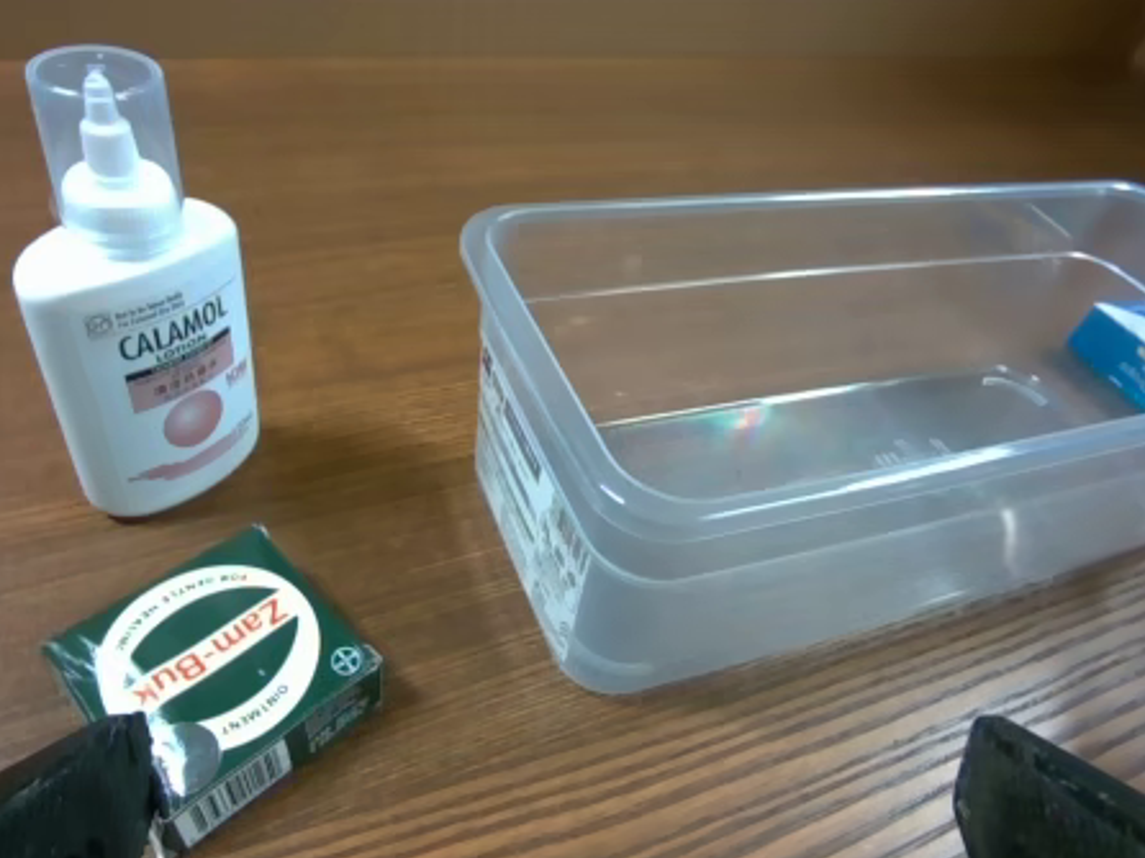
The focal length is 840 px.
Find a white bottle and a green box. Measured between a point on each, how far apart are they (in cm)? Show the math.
White bottle: at (129, 283), depth ≈ 21.6 cm
Green box: at (227, 653), depth ≈ 21.6 cm
Gap across the image ≈ 10.0 cm
Depth gap = 21.6 - 21.6 = 0.0 cm
Distance = √(gap across the image² + depth gap²) = √(10.0² + 0.0²) = 10.0 cm
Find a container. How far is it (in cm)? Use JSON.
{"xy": [807, 448], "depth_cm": 35.0}
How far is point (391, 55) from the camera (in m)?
0.584
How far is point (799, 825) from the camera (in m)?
0.236
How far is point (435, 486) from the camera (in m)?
0.304
